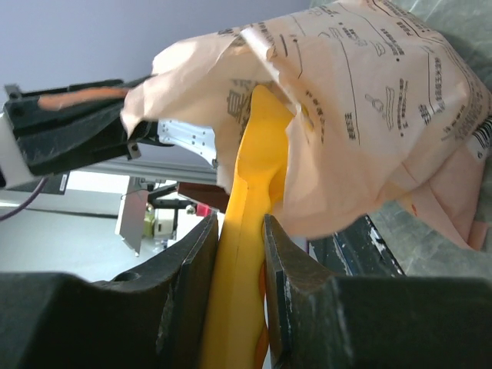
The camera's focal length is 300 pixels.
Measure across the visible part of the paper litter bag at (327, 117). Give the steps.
Actual size: about 23.1 cm
Opposite edges: (125, 104), (476, 127)
Size in the image = sqrt((476 - 125)^2 + (127 - 104)^2) = 352 px
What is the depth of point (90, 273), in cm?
256.9
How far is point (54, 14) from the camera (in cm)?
58.0
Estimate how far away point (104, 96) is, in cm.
23.3
